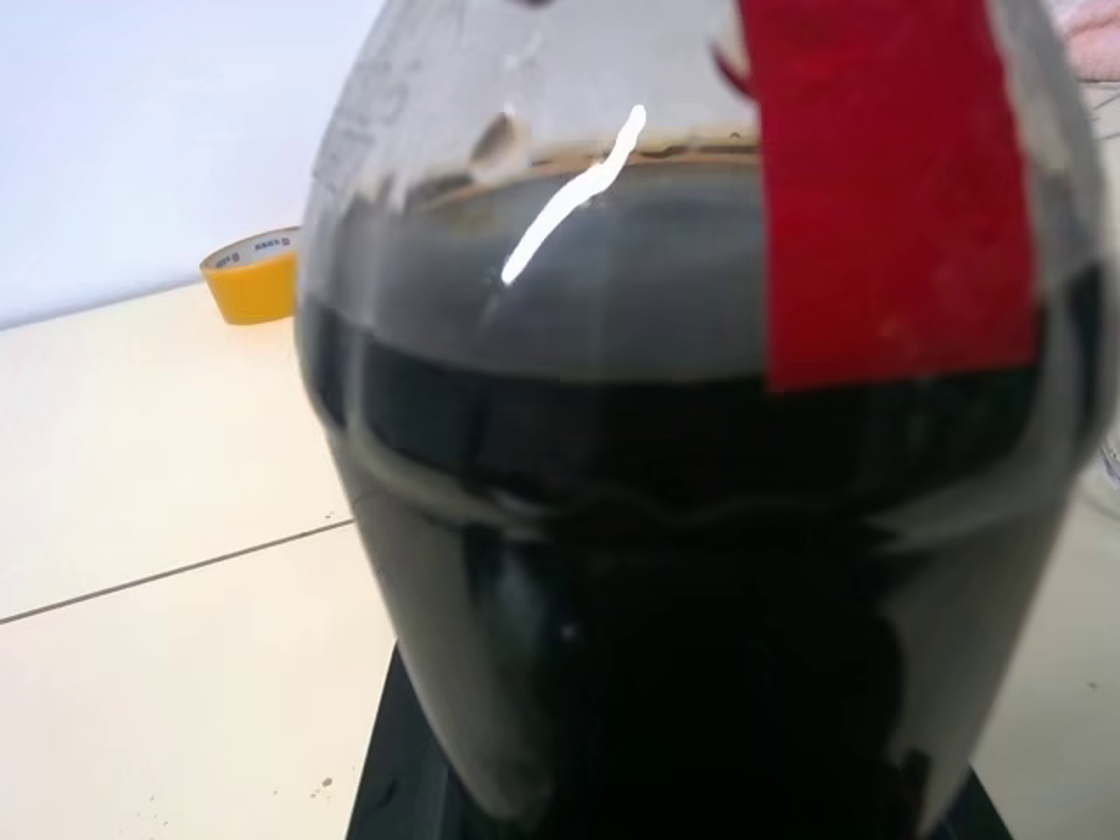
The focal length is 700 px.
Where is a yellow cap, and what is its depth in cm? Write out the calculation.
Pixel: (251, 275)
Endpoints: (211, 291), (295, 270)
Size in the image = sqrt((295 - 211)^2 + (291 - 270)^2) = 87 px
Actual size ≈ 5.1 cm
Distance = focal length * actual size / size in the image = 700 * 5.1 / 87 = 41.0 cm
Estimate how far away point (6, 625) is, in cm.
21.9
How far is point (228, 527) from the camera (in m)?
0.24
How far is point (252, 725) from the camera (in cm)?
17.3
